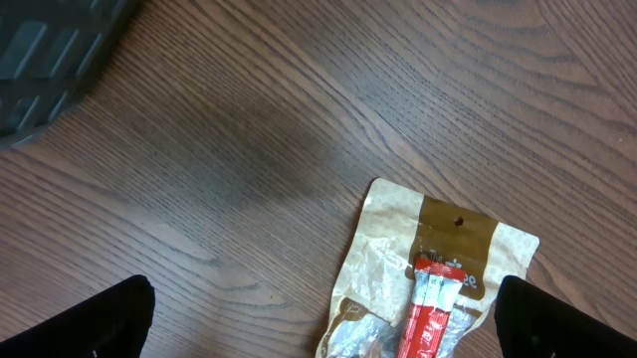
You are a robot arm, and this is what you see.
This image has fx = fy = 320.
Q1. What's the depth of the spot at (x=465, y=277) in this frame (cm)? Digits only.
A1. 22.7

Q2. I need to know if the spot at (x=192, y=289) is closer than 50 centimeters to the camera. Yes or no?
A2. Yes

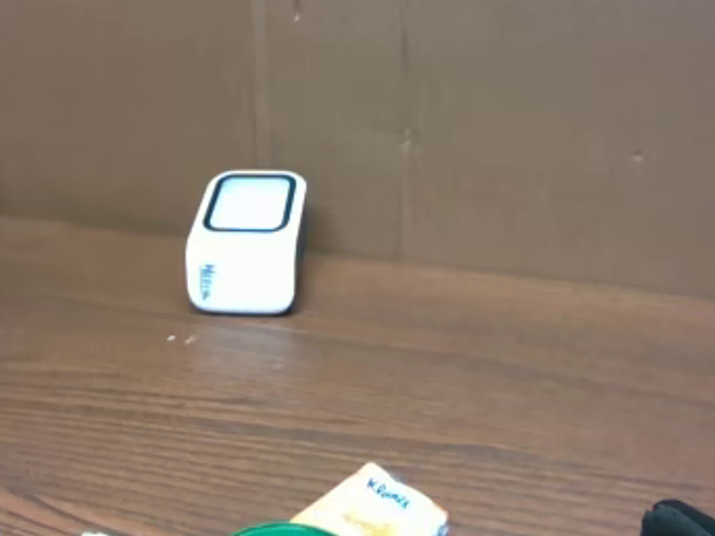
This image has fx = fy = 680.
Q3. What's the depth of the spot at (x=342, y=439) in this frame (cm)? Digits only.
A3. 40.7

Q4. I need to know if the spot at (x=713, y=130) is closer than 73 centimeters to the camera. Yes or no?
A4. Yes

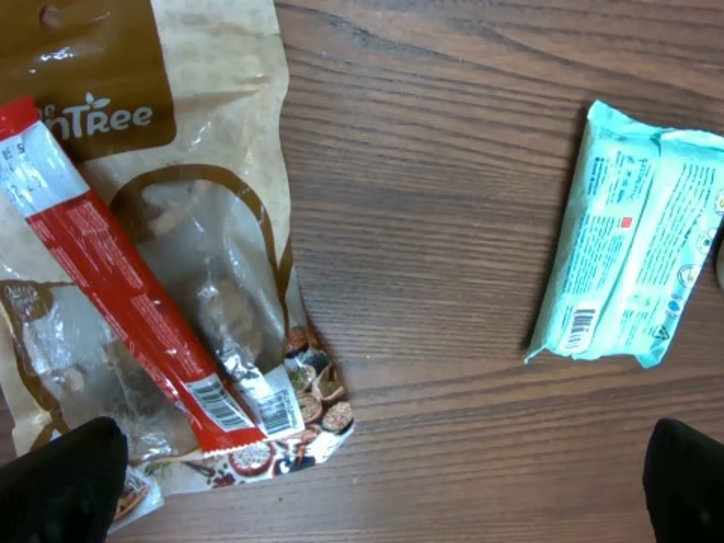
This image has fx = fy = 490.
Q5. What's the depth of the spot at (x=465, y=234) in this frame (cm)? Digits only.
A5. 23.9

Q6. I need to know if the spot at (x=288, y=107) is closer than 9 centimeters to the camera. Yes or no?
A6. No

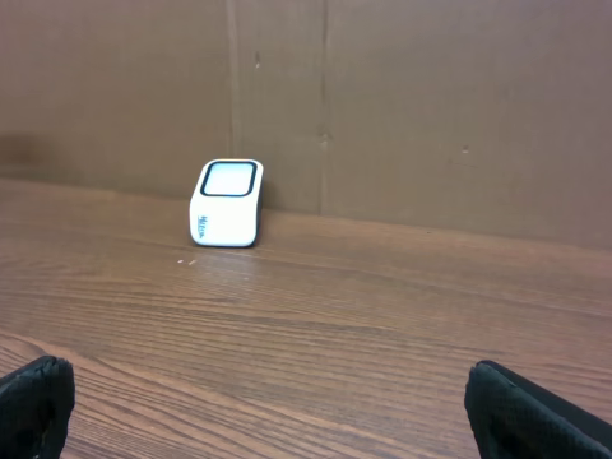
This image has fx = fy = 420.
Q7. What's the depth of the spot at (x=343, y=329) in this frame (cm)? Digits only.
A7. 40.4

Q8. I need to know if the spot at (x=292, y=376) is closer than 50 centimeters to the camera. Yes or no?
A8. Yes

